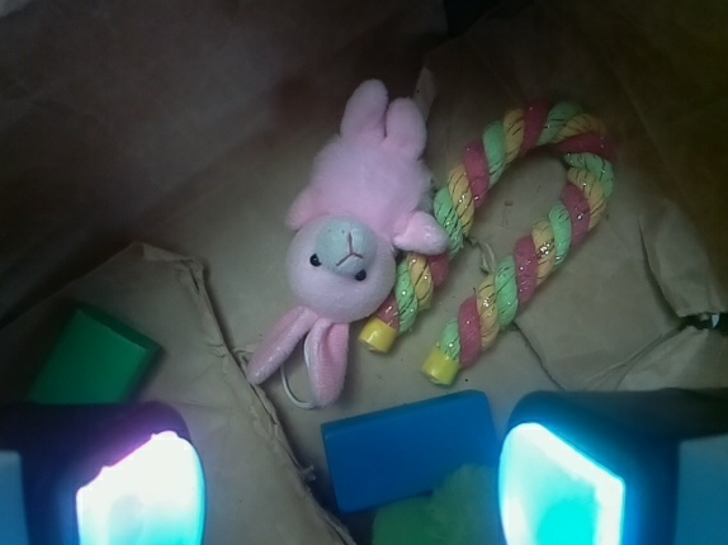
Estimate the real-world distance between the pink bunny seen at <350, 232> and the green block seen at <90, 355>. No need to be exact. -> 11cm.
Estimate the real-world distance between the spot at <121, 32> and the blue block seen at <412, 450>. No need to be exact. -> 16cm.
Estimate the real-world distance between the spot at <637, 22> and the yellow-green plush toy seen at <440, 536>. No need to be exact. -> 17cm.
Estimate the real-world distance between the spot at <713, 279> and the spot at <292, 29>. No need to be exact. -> 18cm.
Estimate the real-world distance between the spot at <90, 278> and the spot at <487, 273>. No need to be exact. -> 16cm.
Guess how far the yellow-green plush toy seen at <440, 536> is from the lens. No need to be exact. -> 13cm.
